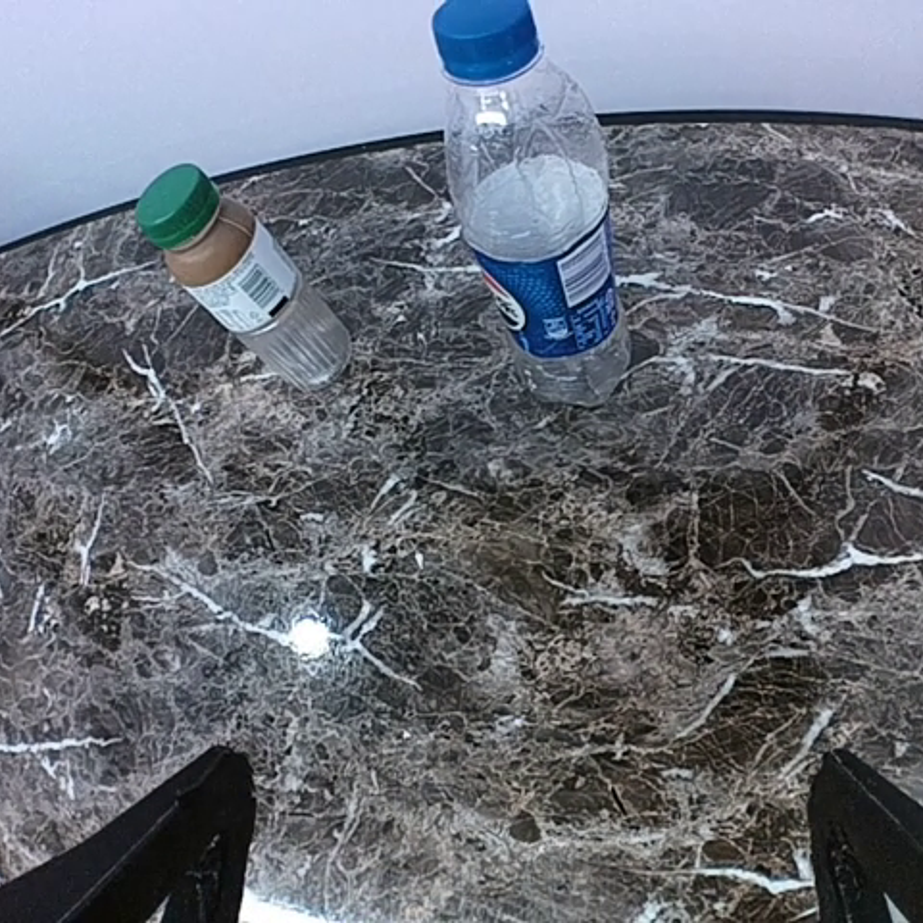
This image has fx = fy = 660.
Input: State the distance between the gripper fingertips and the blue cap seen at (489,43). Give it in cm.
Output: Approx. 18.3 cm.
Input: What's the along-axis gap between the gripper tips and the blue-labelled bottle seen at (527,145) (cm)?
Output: Approx. 16.0 cm.
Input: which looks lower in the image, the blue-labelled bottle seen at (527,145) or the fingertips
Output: The fingertips.
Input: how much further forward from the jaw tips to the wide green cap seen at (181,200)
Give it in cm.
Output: Approx. 21.9 cm.
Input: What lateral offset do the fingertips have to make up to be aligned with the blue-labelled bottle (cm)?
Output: 0.1 cm to the left.
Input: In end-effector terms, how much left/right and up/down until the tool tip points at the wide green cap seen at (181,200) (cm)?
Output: 15.9 cm to the left, then 8.5 cm up.
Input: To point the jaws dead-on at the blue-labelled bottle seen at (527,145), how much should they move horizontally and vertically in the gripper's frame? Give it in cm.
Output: 0.1 cm to the left, then 9.5 cm up.
